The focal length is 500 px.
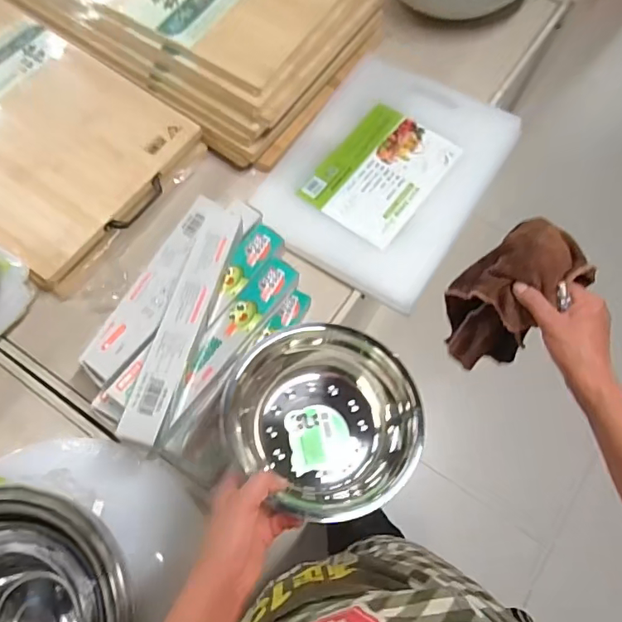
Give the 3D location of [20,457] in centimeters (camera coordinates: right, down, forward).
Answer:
(-41.0, 20.7, 70.6)

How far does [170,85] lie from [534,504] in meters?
1.283

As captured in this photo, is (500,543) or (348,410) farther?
(500,543)

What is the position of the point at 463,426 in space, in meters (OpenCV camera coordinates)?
(0.435, 0.329, 1.432)

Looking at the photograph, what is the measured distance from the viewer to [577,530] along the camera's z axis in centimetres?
121.6

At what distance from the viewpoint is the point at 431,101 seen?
0.928 metres

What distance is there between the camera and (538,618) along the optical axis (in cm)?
124.5

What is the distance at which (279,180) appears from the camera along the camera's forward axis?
2.866ft

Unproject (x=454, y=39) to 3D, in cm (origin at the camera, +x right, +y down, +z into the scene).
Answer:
(28.7, -54.3, 101.5)

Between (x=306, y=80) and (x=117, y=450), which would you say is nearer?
(x=117, y=450)

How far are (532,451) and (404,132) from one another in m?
0.897

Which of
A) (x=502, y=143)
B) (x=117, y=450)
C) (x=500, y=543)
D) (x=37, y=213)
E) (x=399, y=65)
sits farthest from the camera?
(x=500, y=543)

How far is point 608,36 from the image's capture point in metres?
1.822

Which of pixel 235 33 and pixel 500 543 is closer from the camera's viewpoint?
pixel 235 33

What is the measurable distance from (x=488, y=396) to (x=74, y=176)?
1138 mm

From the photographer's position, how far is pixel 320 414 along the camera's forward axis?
546 millimetres

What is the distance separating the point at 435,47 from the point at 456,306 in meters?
0.639

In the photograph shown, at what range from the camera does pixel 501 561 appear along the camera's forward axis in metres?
1.331

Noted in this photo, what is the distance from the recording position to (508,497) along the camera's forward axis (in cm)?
134.8

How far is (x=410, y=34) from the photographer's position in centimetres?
100.4

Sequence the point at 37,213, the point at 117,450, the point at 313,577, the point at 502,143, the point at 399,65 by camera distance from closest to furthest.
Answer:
1. the point at 313,577
2. the point at 117,450
3. the point at 37,213
4. the point at 502,143
5. the point at 399,65

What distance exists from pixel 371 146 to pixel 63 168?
0.519 metres

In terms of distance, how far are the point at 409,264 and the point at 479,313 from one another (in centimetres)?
24.9
